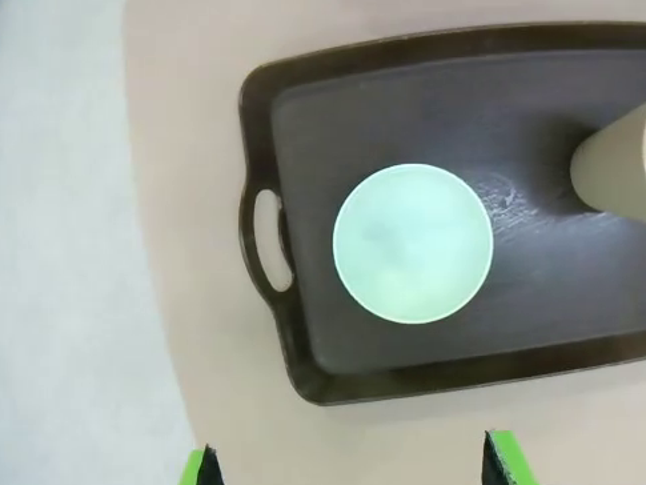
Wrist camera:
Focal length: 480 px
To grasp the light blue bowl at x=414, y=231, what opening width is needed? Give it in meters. 0.114 meters
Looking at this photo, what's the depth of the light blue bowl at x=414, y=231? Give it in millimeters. 376 millimeters
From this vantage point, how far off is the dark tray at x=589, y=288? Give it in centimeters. 39.3 centimeters
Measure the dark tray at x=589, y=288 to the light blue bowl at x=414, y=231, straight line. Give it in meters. 0.159 meters
